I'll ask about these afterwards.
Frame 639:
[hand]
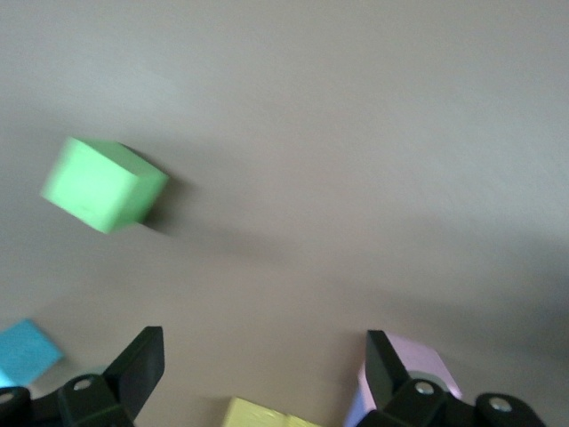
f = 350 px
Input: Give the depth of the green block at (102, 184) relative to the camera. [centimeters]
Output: about 28.9 centimeters
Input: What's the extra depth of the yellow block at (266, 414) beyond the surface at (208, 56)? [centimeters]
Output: about 5.0 centimeters
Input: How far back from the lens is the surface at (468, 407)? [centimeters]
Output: about 10.3 centimeters
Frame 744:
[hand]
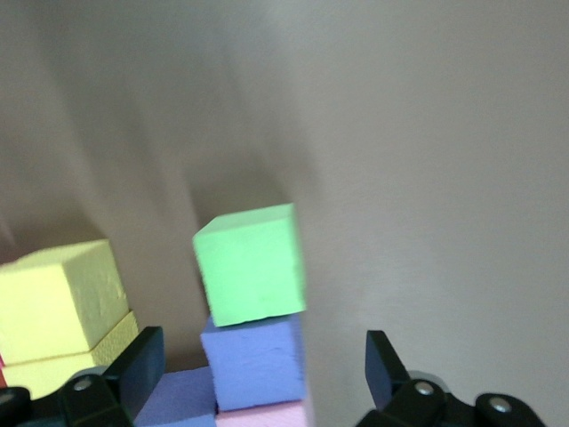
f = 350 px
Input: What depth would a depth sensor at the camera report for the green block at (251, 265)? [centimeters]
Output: about 20.0 centimeters
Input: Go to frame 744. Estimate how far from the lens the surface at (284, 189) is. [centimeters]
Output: about 26.0 centimeters
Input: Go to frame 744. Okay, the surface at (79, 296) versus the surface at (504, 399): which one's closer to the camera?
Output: the surface at (504, 399)
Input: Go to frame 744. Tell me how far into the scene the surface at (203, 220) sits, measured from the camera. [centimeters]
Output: about 26.5 centimeters
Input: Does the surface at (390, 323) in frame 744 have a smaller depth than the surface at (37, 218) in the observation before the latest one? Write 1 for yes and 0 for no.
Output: 1
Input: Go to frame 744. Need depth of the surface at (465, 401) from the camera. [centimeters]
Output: about 29.5 centimeters
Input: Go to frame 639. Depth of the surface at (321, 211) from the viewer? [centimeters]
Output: about 33.4 centimeters
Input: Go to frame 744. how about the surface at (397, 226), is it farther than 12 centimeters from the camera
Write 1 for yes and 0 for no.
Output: 1
